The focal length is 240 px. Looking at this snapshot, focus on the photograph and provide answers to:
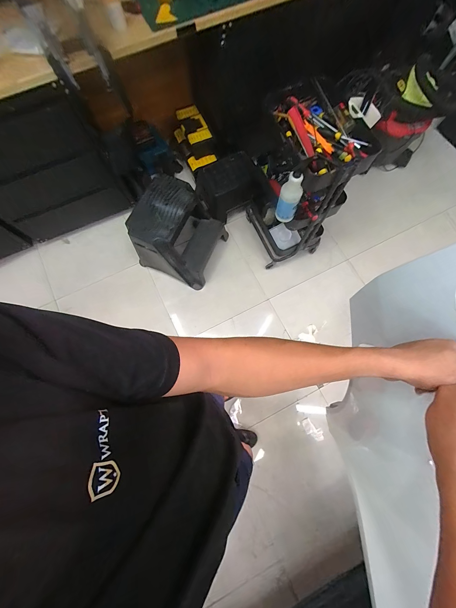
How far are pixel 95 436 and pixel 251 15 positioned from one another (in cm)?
155.2

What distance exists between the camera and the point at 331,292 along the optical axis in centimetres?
159.0

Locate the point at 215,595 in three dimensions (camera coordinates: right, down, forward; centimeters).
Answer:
(-6.2, 142.6, 119.4)

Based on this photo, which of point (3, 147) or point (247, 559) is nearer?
point (3, 147)

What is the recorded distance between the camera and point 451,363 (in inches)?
12.17

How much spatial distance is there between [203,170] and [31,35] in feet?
3.14

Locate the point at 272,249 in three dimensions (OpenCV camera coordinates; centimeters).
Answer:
(28.1, -35.0, 155.7)

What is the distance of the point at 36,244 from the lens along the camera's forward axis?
1665 millimetres

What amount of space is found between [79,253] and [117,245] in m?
0.29

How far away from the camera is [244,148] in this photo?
5.076 feet

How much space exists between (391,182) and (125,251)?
203.0cm

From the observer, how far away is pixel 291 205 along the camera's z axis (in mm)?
1028

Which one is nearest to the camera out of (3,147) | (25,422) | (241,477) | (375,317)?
(25,422)

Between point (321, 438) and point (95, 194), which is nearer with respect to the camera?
point (321, 438)

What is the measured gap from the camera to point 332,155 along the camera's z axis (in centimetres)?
94.7

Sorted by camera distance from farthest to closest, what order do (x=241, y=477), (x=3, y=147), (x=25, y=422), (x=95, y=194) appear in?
(x=95, y=194)
(x=3, y=147)
(x=241, y=477)
(x=25, y=422)

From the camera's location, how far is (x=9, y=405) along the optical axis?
0.15 metres

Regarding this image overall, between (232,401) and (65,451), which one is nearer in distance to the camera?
(65,451)

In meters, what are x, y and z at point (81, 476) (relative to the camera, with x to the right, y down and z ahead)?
(-0.102, 0.120, 0.170)

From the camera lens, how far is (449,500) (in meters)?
0.22

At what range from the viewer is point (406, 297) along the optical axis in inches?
16.29

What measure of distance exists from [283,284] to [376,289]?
114.4 cm

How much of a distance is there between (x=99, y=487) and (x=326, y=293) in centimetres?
161.0
